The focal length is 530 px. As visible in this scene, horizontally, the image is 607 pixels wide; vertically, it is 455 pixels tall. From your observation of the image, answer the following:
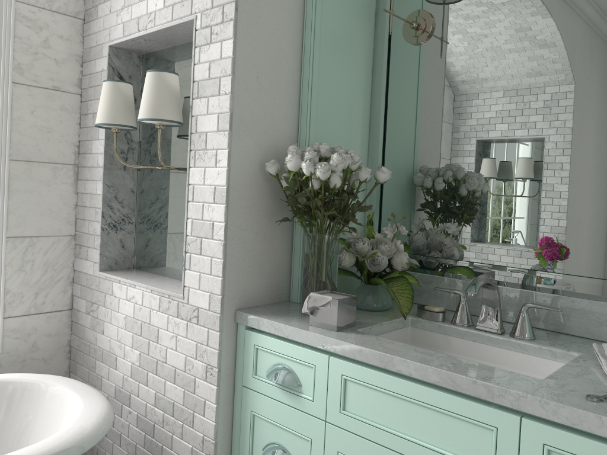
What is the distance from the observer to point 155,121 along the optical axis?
222 centimetres

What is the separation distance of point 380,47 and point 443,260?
1001 mm

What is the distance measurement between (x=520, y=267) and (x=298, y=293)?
2.83 ft

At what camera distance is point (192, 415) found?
2.02 m

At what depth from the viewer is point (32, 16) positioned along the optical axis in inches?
99.1

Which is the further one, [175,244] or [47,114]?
[47,114]

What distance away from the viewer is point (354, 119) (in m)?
2.35

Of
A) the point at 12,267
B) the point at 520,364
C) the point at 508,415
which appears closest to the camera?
the point at 508,415

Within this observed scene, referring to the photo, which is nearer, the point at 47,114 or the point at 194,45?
the point at 194,45

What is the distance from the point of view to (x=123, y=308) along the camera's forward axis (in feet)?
7.83

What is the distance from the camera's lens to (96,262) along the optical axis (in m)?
2.58

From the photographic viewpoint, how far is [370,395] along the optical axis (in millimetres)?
1565

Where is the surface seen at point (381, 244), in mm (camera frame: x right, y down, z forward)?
(307, 154, 2070)

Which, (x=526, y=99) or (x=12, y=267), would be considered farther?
(x=12, y=267)

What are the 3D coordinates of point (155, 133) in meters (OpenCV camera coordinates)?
(-0.72, -0.35, 2.56)

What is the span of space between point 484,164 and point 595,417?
1120 millimetres

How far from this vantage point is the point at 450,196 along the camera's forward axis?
2.17m

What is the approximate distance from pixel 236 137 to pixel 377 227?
82 cm

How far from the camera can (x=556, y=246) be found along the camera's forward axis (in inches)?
74.4

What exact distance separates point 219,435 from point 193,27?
155 centimetres

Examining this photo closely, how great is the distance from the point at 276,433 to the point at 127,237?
51.1 inches

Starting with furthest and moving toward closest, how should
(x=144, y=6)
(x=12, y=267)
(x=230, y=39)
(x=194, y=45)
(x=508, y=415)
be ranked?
(x=12, y=267) → (x=144, y=6) → (x=194, y=45) → (x=230, y=39) → (x=508, y=415)

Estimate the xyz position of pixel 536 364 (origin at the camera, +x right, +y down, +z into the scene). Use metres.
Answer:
(0.76, 0.52, 1.70)
